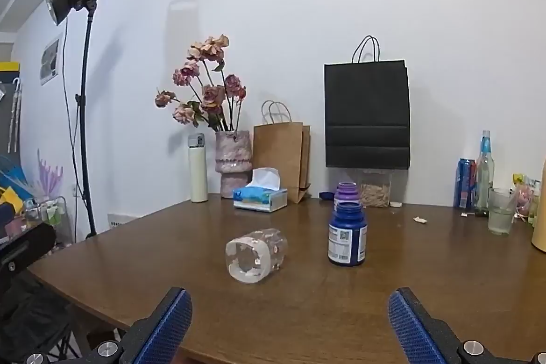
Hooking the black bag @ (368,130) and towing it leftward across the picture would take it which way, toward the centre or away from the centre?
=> toward the centre
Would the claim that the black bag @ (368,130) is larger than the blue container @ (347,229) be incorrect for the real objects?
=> no
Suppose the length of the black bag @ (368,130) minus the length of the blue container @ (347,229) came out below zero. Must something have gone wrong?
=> yes
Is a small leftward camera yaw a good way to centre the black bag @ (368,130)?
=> no
